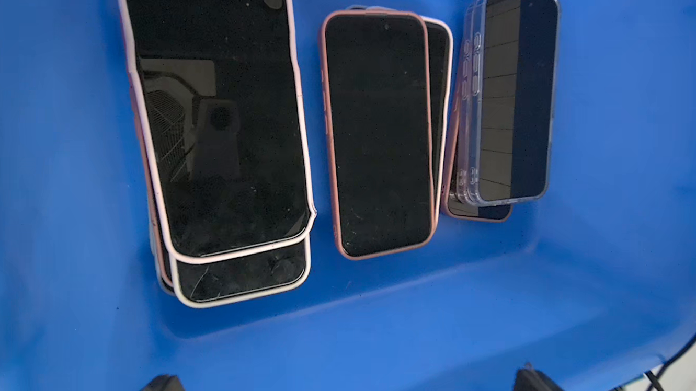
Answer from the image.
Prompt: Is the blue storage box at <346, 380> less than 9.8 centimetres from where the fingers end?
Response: Nope

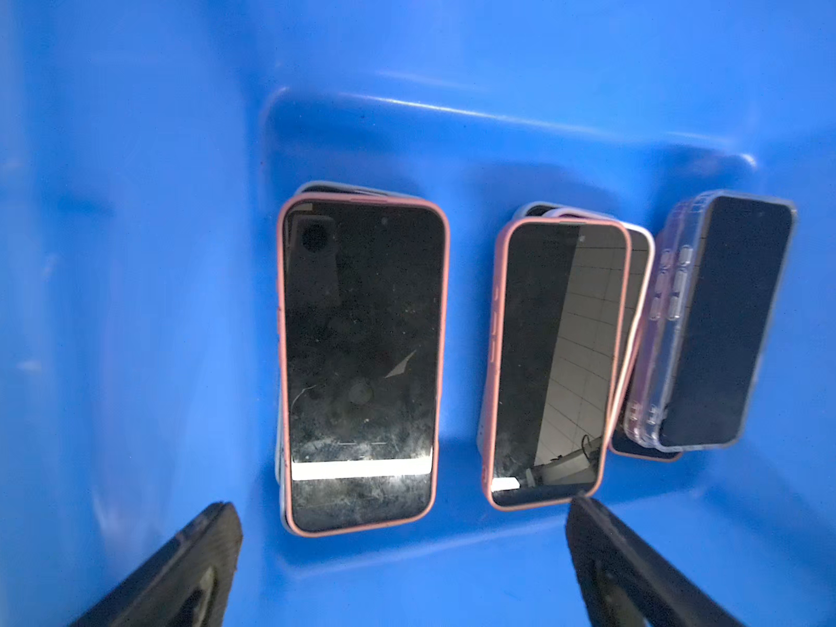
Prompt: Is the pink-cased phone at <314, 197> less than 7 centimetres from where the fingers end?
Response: Nope

